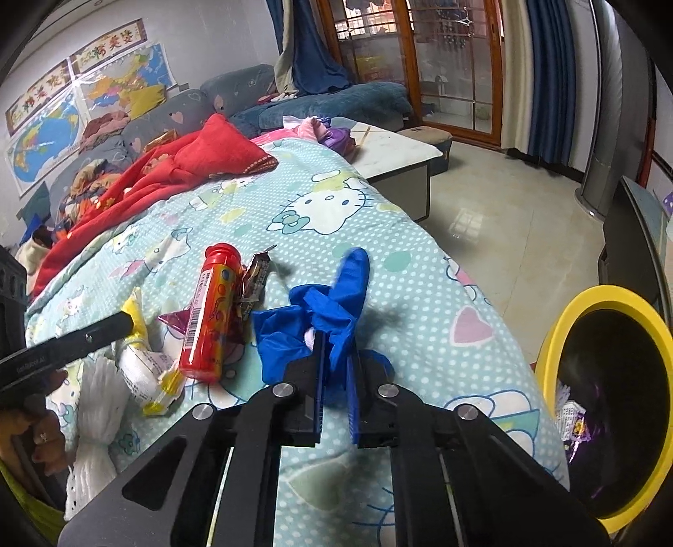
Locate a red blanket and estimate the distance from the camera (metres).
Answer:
<176, 168>, 0.381 m
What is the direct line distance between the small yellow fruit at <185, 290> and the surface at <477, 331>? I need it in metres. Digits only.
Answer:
No small yellow fruit in this image.
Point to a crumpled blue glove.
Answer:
<319, 311>
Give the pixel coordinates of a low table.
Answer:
<399, 160>
